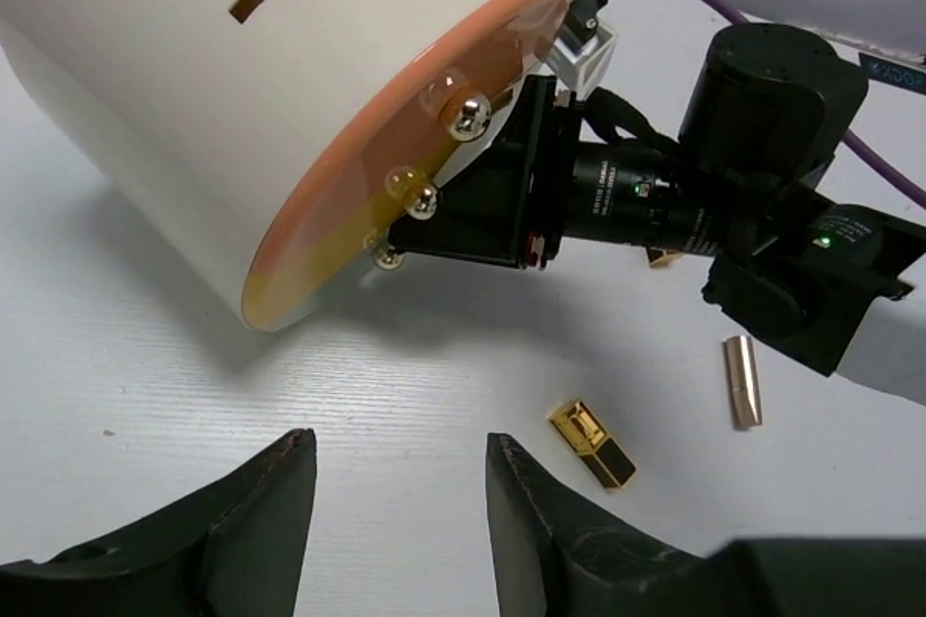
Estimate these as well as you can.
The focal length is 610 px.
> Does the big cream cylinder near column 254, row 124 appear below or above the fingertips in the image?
above
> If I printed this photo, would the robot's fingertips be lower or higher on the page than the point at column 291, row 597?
higher
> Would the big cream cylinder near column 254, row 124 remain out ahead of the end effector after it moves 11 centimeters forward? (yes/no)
yes
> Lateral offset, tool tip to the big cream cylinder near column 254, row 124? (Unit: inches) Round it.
left by 2
